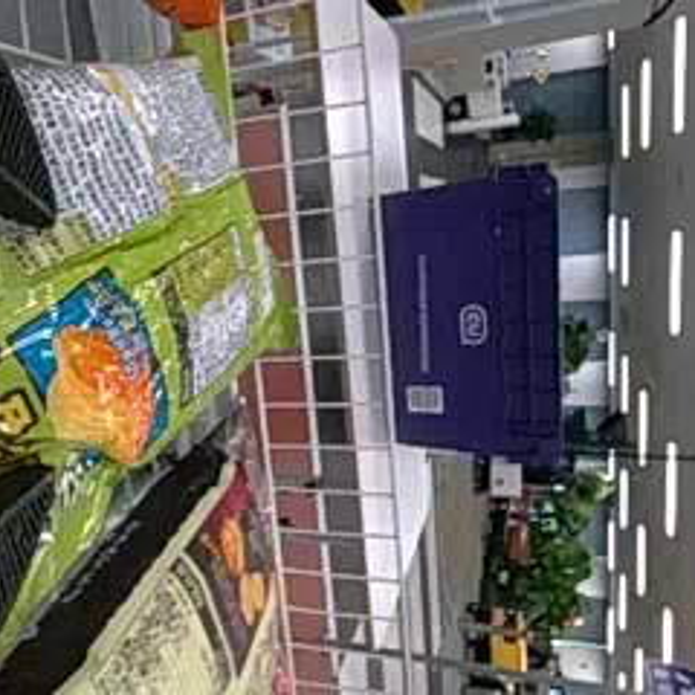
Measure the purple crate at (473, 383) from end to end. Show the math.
Real span ≈ 49.9 cm
Edges: (468, 185), (475, 454)
Span in pixels = √((475 - 468)² + (454 - 185)²) = 269 px
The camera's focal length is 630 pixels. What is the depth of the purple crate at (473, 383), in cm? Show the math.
Depth = focal length × real span / span in pixels = 630 × 49.9 / 269 = 116.9 cm
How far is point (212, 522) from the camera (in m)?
0.269
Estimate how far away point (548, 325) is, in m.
1.088
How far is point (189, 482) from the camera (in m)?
0.290
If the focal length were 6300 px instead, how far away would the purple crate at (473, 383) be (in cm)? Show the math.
Depth = focal length × real span / span in pixels = 6300 × 49.9 / 269 = 1168.7 cm
